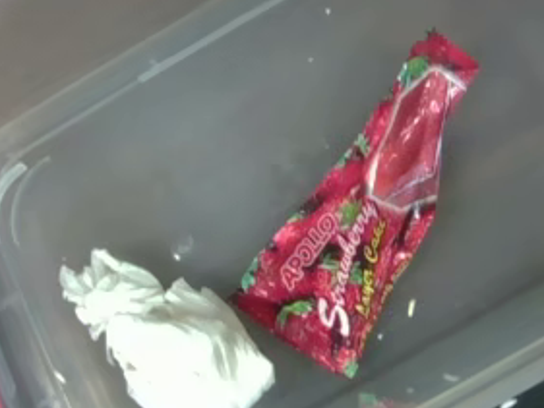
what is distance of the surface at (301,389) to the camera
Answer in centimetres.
25.0 cm
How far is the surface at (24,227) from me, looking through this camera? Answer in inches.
11.0 in
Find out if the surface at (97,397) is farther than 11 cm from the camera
yes
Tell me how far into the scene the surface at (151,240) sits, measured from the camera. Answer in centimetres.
27.0 cm
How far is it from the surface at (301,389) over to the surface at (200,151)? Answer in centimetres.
10.7 cm
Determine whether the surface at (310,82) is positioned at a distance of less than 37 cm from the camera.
yes
